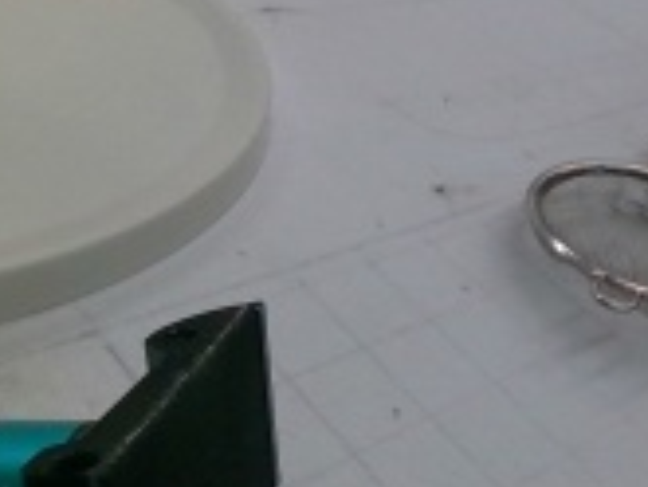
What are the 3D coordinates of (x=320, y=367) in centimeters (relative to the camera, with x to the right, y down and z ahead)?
(0.0, 2.7, 18.7)

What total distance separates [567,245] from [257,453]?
0.453 feet

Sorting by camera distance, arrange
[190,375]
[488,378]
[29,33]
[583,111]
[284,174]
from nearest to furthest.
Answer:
[190,375], [488,378], [284,174], [29,33], [583,111]

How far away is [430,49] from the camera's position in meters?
0.329

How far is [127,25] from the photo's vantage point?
280 mm

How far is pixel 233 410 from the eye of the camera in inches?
3.74

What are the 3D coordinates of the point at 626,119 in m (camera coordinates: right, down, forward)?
(0.112, -0.047, 0.307)

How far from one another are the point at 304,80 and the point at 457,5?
10.9 centimetres

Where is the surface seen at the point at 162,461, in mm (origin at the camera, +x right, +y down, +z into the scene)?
(-14, 20, 79)

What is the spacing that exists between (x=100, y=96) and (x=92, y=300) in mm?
71

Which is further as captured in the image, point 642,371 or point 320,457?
point 642,371

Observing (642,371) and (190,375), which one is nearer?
(190,375)

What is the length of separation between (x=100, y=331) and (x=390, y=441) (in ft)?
0.212

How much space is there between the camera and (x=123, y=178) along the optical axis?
0.705 ft

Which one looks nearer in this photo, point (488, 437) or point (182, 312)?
point (488, 437)

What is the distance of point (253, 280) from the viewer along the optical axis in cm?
20.7

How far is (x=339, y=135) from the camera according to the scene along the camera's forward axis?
0.267 meters

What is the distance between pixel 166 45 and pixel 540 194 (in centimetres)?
12.0

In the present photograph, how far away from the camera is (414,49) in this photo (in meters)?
0.327

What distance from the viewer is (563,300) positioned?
8.46 inches

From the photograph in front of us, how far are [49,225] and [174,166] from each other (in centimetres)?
3.6

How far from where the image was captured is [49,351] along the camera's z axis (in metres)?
0.182

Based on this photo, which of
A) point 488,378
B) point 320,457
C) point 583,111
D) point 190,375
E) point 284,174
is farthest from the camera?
point 583,111
